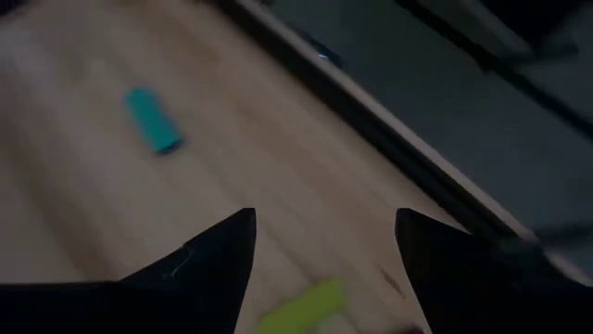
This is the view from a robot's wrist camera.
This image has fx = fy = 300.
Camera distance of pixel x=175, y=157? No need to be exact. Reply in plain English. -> From the viewpoint of this photo, pixel x=175, y=157 is 30 cm away.
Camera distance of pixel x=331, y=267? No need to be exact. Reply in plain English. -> From the viewpoint of this photo, pixel x=331, y=267 is 26 cm away.
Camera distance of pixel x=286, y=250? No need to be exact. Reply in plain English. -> From the viewpoint of this photo, pixel x=286, y=250 is 27 cm away.
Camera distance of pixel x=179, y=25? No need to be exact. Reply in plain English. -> From the viewpoint of this photo, pixel x=179, y=25 is 35 cm away.
